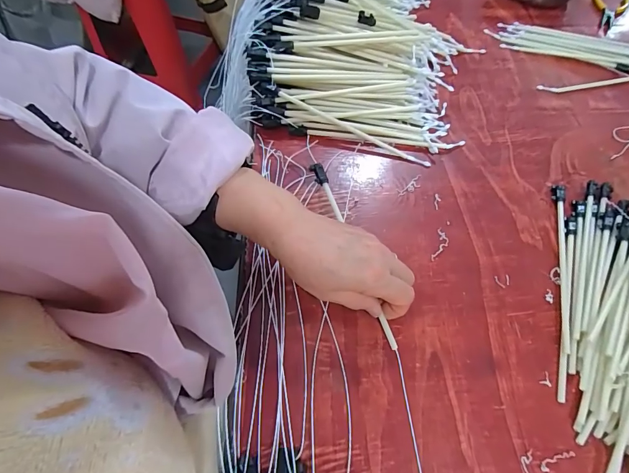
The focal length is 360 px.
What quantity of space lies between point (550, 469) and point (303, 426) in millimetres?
203

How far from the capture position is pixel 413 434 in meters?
0.301

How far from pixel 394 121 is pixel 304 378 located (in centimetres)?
32.8

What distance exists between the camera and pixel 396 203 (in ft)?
1.375

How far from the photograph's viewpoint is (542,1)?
613 mm

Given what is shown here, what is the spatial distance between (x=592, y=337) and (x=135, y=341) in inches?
14.50

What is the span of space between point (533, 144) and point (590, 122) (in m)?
0.103

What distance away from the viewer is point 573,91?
0.506 metres

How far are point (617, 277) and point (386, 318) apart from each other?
236mm

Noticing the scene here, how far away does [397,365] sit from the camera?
0.329 meters

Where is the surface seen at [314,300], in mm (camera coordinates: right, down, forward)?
(1, 62, 360)

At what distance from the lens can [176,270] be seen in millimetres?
204

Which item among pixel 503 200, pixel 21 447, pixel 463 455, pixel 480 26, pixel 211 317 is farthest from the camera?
pixel 480 26

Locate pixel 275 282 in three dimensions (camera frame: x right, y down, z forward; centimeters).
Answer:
(-3.8, 4.6, 37.2)

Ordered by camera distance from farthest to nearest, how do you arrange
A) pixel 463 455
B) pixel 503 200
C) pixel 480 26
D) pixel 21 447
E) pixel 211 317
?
1. pixel 480 26
2. pixel 503 200
3. pixel 463 455
4. pixel 211 317
5. pixel 21 447

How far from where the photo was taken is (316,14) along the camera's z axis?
0.458 m

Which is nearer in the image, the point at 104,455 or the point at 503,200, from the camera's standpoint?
the point at 104,455

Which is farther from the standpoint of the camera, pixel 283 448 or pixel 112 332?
pixel 283 448

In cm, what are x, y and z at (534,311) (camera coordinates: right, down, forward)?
(21.9, 7.5, 34.8)

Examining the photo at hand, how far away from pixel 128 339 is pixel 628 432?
37.5 centimetres

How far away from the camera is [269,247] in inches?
11.97

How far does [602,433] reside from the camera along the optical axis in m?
0.290

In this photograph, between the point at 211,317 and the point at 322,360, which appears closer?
the point at 211,317
